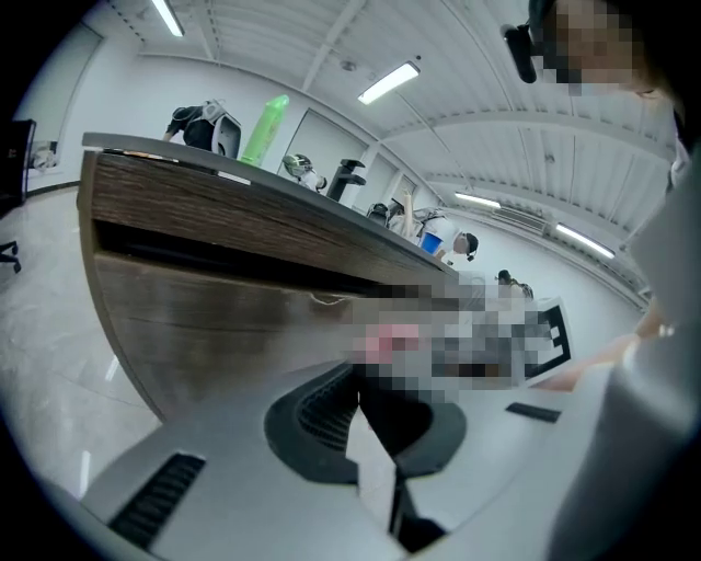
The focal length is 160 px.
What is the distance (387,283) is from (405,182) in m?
4.969

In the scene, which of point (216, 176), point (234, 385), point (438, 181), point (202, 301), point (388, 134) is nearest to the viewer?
point (216, 176)

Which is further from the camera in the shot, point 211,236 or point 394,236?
point 394,236

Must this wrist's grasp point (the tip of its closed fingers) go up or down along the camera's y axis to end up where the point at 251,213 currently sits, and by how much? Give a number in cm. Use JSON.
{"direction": "up", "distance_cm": 10.6}

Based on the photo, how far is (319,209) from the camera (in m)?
0.137

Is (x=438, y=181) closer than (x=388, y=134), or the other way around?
(x=388, y=134)

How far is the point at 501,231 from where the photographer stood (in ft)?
11.302

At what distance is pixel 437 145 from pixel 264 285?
3977mm

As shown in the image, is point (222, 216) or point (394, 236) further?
point (394, 236)

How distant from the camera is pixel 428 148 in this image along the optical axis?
278.2 centimetres

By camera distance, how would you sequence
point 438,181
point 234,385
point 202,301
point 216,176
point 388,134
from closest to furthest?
point 216,176 → point 202,301 → point 234,385 → point 388,134 → point 438,181

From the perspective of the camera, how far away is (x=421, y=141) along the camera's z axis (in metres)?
2.684

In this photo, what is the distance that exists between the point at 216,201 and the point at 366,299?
0.193 meters

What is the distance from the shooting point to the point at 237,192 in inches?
3.91

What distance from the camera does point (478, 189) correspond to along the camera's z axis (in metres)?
2.886

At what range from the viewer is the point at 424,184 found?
426.0cm

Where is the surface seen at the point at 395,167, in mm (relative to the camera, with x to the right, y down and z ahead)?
(1138, -3008, 3832)

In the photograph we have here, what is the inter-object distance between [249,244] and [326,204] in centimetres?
7.5

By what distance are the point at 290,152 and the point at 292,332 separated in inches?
151.83

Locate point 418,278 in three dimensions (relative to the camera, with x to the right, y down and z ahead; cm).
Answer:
(10.4, -0.2, 25.1)

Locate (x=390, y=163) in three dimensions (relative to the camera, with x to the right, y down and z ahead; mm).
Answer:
(973, -3036, 3745)

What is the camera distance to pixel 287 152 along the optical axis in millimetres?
2719

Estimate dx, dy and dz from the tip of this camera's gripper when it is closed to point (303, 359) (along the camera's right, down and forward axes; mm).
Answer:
(-72, 51, 91)

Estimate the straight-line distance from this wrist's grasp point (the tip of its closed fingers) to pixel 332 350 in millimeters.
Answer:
126

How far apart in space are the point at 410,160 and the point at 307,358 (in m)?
4.935

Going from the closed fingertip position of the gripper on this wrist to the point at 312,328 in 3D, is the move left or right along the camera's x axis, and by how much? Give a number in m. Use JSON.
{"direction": "left", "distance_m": 0.059}

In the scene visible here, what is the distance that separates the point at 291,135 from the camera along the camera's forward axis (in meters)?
2.537
